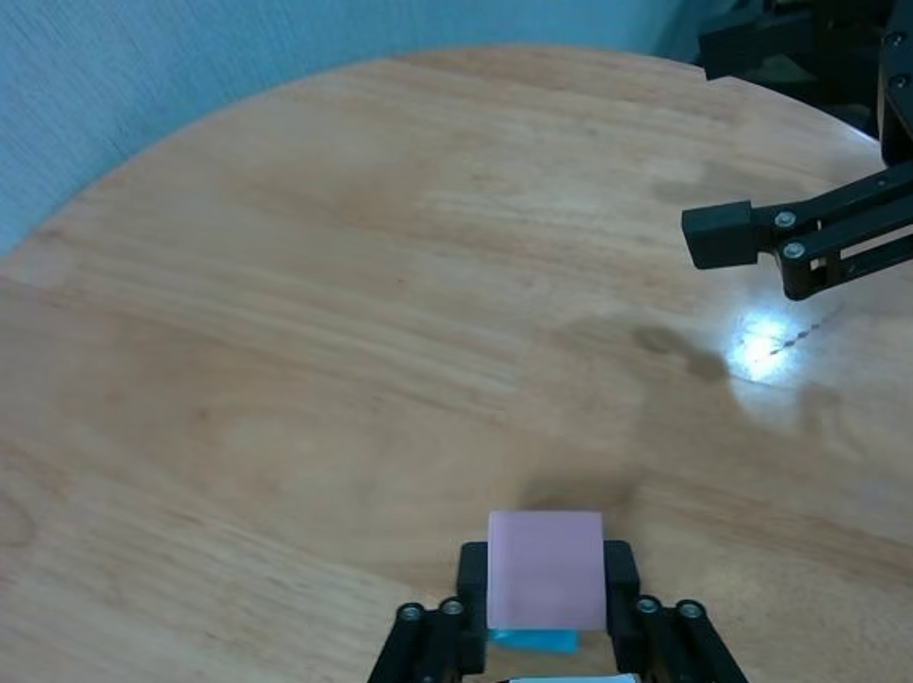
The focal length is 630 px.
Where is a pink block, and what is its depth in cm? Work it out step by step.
Location: (547, 576)
Edge pixels: (488, 570), (604, 570)
Apparent size = 604 - 488 = 116 px
Actual size ≈ 3.0 cm
Depth = focal length · actual size / apparent size = 630 · 3.0 / 116 = 16.3 cm
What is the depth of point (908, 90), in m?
0.156
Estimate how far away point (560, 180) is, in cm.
32.5
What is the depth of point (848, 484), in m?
0.258
